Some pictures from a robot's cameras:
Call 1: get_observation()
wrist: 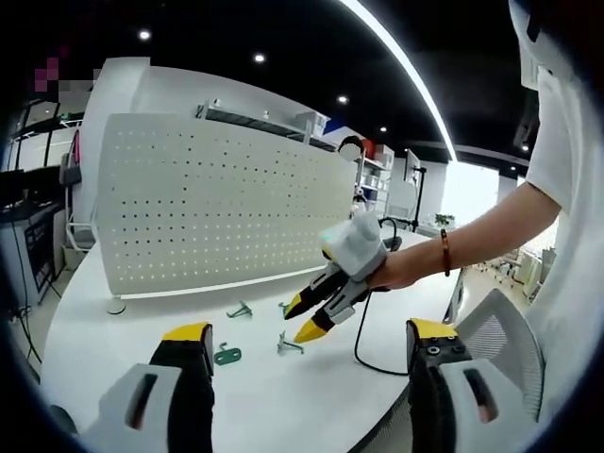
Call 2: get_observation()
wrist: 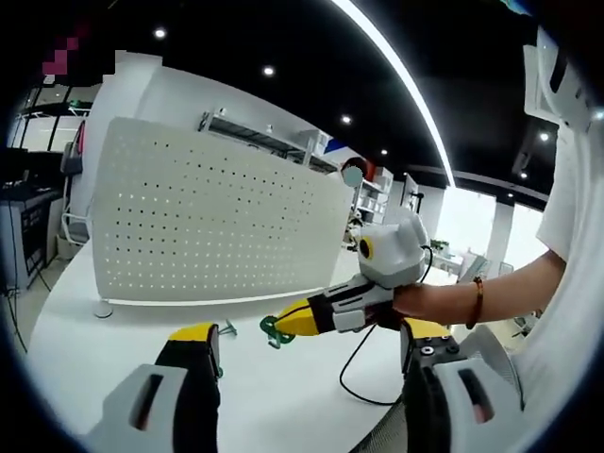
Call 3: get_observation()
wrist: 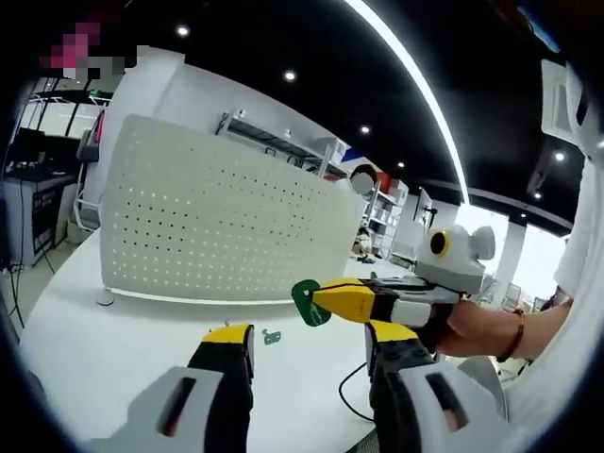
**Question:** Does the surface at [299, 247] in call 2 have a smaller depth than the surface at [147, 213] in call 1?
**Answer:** No.

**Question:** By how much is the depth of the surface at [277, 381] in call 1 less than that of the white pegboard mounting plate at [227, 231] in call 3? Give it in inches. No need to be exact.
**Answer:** 8 inches.

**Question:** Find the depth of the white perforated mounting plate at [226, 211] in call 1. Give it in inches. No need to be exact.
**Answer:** 16 inches.

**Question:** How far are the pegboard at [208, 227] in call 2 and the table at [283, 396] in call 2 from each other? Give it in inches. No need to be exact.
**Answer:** 14 inches.

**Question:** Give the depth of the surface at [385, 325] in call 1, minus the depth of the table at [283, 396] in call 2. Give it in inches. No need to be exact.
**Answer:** 6 inches.

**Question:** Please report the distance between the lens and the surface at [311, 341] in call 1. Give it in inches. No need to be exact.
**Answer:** 13 inches.

